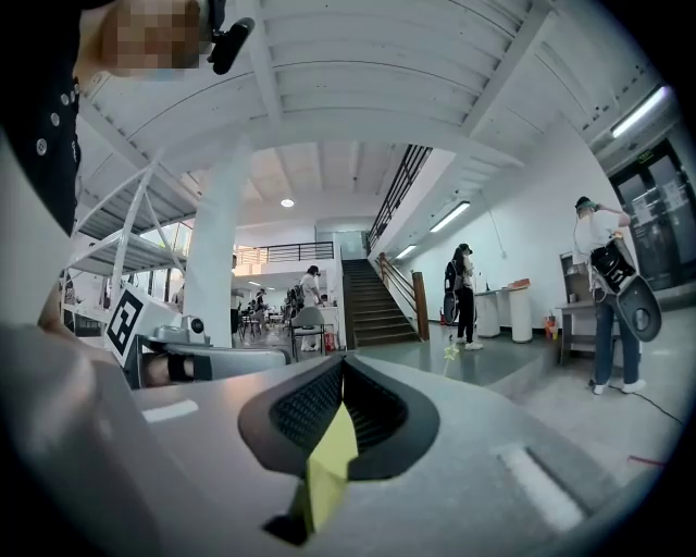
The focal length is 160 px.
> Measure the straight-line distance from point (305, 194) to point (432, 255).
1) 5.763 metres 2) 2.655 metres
1)
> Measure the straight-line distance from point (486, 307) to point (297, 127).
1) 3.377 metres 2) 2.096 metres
1)
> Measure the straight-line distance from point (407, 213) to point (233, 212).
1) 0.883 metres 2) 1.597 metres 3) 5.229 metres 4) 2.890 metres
4)
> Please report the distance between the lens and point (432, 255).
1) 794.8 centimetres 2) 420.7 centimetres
2)
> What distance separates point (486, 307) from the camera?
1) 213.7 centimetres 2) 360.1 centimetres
1)
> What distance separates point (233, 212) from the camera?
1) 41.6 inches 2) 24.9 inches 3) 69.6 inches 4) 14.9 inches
1)
